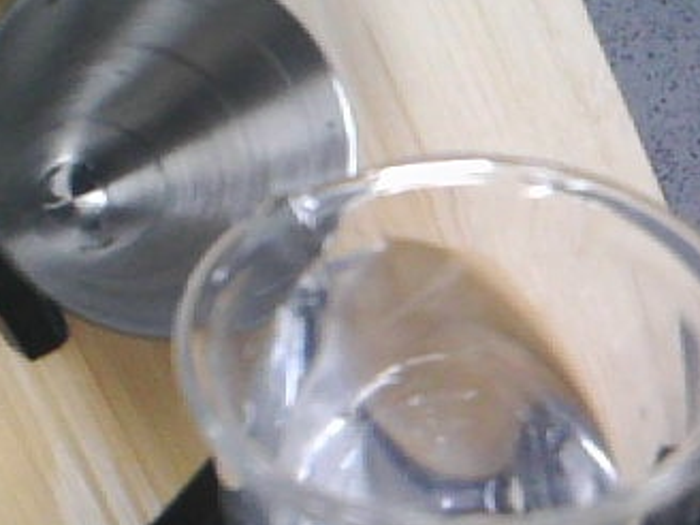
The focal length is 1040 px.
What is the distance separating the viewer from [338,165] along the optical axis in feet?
0.460

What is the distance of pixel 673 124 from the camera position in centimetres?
34.6

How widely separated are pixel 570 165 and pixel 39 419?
163 millimetres

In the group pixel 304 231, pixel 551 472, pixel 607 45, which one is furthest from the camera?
pixel 607 45

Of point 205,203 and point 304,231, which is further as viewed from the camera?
point 205,203

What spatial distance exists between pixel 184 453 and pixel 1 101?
0.515ft

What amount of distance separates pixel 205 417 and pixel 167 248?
56 mm

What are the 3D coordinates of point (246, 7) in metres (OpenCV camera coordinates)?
(-0.013, -0.033, 0.136)

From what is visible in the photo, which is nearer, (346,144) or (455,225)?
(455,225)

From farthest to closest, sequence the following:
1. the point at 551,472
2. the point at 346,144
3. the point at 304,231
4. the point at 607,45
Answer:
the point at 607,45 > the point at 346,144 > the point at 551,472 > the point at 304,231

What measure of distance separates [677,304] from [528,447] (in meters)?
0.024

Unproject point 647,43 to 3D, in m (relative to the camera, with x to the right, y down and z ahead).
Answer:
(0.100, -0.074, 0.345)

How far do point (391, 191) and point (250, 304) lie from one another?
0.018 meters

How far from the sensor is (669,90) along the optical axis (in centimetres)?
34.6

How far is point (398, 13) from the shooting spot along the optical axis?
29.3cm

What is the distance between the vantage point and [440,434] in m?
0.118

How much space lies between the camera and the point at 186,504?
4.03 inches

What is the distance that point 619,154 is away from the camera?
317 mm

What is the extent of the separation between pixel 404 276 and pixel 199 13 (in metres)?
0.050

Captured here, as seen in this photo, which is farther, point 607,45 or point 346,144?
point 607,45

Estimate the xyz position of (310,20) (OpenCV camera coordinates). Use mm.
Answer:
(-10, -65, 284)

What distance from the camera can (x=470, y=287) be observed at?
109mm

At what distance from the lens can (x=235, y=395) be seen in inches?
3.82
